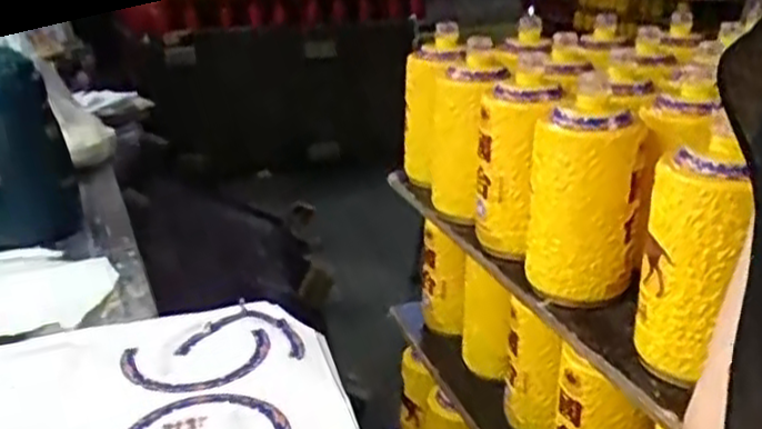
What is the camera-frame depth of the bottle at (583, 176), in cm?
67.8
